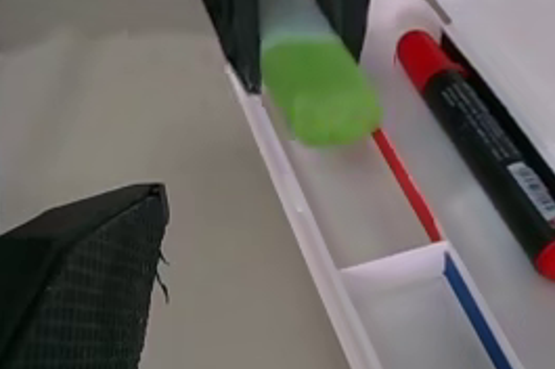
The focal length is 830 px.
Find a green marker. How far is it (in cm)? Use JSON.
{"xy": [327, 103], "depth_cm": 23.9}
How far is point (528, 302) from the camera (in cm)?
26.2
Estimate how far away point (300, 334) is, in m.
0.251
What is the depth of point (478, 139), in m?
0.287
